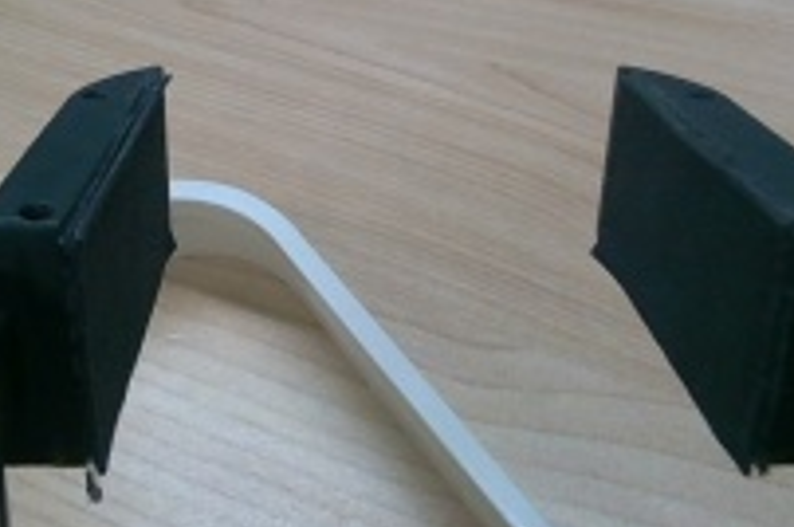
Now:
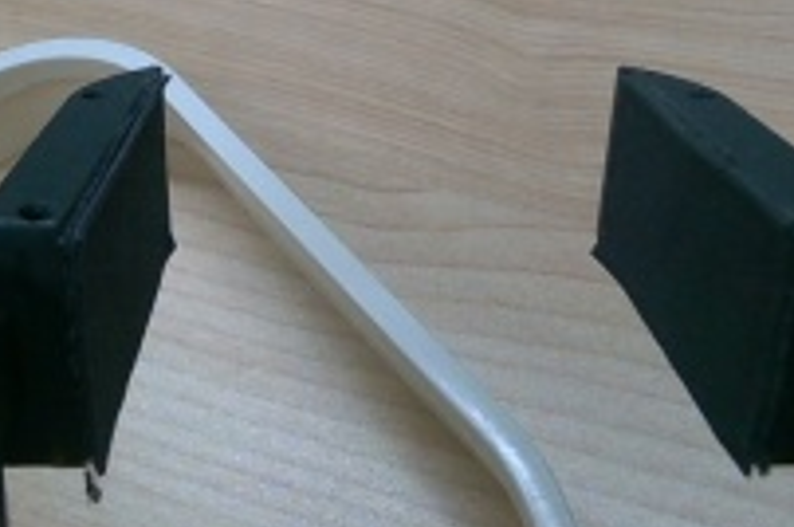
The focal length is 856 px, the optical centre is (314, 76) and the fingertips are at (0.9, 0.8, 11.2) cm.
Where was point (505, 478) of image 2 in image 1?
out of view
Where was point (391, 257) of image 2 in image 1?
[487, 416]
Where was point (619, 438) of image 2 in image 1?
out of view
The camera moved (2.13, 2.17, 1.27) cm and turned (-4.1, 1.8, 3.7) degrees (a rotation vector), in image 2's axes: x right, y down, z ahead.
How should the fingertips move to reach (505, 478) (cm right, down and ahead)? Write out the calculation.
Same point in image 1: out of view, so can't triangulate
Depth by eye ~ 14.4 cm
Right of the camera = (x - centre x) * depth / focal length = (505 - 314) * 14.4 / 856 = 3.2 cm
Down from the camera = (y - centre y) * depth / focal length = (478 - 76) * 14.4 / 856 = 6.8 cm
From the fingertips = (right, down, depth) - fingertips = (3.2, 6.8, 14.4) - (0.9, 0.8, 11.2) = (2.3, 6.0, 3.2) cm
Would the fingertips close on that exact spot? no
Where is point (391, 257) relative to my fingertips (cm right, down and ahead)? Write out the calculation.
Same point in image 1: (487, 416)
Lens distortion: small
Corrected for the turn = (487, 416) rotated by (4.1, -1.8, -3.7) degrees = (474, 335)
Disparity in x = 474 - 391 = 83 px
Pixels from centre = 474 - 314 = 160 px
Depth = (focal length * move right - pixels from centre * move ahead) / disparity = (856 * 2.13 - 160 * 1.27) / 83 = (1823.28 - 203.2) / 83 = 1620.08 / 83 = 19.5 cm
Right of the camera = (x - centre x) * depth / focal length = (391 - 314) * 19.5 / 856 = 1.8 cm
Down from the camera = (y - centre y) * depth / focal length = (257 - 76) * 19.5 / 856 = 4.1 cm
From the fingertips = (right, down, depth) - fingertips = (1.8, 4.1, 19.5) - (0.9, 0.8, 11.2) = (0.9, 3.3, 8.3) cm
Would the fingertips close on that exact spot? no
